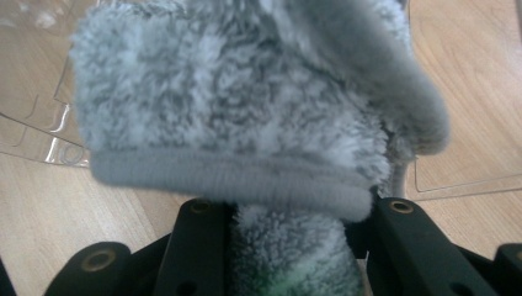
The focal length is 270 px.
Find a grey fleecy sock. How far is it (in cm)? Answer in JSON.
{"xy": [246, 123], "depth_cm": 6.6}
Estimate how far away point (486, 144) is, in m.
0.18
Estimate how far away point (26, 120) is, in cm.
19.1
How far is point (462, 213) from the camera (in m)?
0.17
